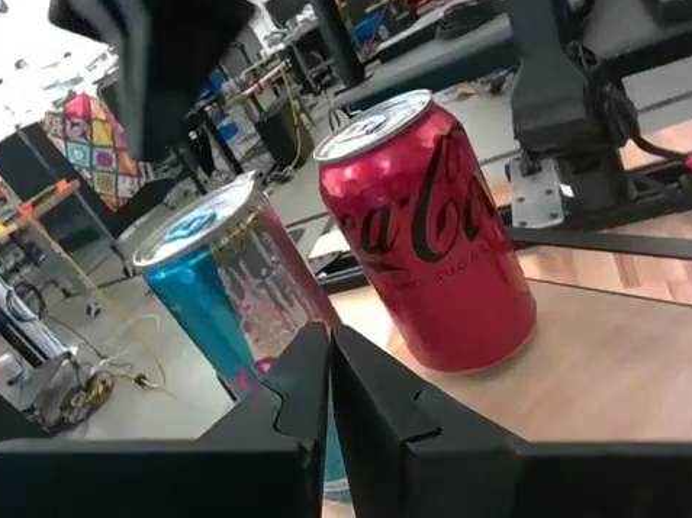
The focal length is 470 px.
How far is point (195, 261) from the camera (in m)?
0.133
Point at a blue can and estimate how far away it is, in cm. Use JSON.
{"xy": [221, 264], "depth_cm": 13.5}
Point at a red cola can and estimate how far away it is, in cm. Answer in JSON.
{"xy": [408, 200], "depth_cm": 17.7}
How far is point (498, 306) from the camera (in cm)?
20.1
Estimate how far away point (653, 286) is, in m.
0.385
